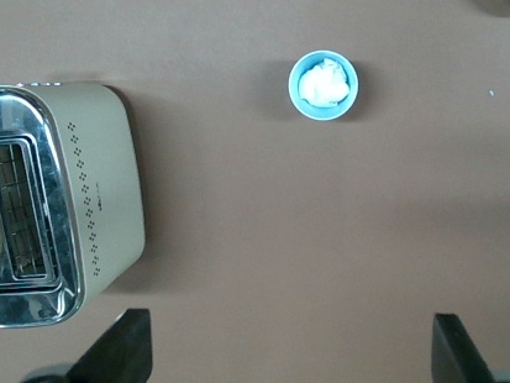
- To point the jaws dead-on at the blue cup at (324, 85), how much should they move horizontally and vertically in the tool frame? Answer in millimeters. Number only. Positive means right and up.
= [+11, +113]
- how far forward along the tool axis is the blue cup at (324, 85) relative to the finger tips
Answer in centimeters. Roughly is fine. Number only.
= 43
